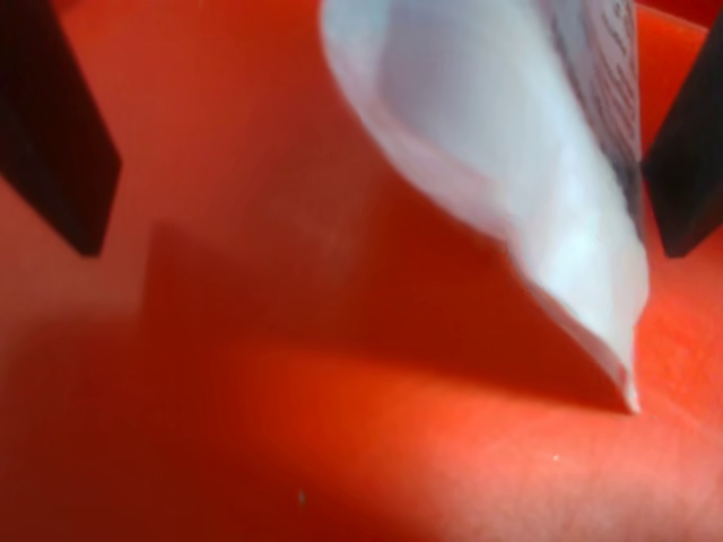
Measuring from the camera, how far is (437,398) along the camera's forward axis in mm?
102

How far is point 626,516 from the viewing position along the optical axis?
0.094 m

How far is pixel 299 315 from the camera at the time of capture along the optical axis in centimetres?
11.0

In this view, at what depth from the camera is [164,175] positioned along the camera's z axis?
12.3cm

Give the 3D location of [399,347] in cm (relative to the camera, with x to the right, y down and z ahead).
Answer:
(0.6, 1.3, 10.6)

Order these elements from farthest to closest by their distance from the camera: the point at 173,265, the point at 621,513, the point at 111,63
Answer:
1. the point at 111,63
2. the point at 173,265
3. the point at 621,513

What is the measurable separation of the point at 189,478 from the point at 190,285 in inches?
1.21

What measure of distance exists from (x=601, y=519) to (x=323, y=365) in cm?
4.4

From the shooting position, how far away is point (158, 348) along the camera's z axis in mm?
108

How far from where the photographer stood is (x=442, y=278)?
112mm

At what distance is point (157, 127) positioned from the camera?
5.03 inches

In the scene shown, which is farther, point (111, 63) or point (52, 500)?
point (111, 63)

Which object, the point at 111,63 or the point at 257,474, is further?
the point at 111,63

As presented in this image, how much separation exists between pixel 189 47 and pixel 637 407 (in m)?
0.104

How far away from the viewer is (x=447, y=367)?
0.105m

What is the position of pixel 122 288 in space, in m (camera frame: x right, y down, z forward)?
(-0.039, 0.004, 0.112)
